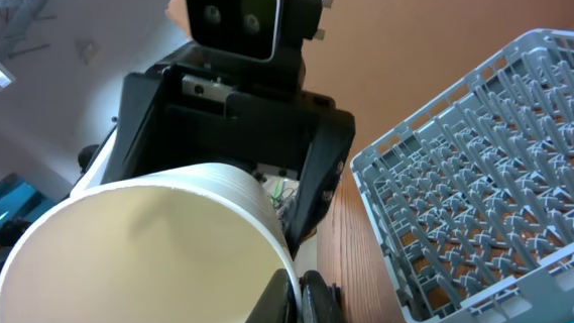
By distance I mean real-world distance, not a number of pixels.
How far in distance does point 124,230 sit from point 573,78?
2.489ft

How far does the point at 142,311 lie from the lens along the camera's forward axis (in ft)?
0.387

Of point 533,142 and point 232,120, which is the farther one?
point 533,142

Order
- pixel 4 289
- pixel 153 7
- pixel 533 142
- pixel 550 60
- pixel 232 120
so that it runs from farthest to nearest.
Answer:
pixel 153 7 > pixel 550 60 > pixel 533 142 > pixel 232 120 > pixel 4 289

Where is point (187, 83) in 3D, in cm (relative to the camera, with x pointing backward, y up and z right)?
(-18.0, 4.2, -5.4)

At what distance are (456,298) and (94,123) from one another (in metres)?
3.714

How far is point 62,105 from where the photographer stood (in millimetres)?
3293

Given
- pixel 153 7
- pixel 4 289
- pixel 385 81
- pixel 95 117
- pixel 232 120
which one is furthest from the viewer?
pixel 95 117

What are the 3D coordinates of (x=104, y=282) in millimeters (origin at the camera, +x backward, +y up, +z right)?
(-113, -42, -63)

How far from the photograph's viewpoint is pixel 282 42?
0.162 m

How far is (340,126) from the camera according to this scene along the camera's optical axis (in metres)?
0.159

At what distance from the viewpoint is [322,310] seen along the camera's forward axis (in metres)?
0.067

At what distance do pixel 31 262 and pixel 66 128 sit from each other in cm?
396.7

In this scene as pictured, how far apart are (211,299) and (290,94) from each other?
0.108 meters

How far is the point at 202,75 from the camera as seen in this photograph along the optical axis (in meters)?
0.183

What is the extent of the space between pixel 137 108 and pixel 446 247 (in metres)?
0.554

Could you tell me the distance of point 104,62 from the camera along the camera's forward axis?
124.99 inches

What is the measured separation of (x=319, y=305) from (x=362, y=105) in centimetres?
86.6

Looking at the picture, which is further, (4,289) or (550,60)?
(550,60)

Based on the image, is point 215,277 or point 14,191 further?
point 14,191

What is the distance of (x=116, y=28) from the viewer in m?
3.050

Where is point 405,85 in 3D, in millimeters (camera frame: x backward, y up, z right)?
(-861, 202, 314)

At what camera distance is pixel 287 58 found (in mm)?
171
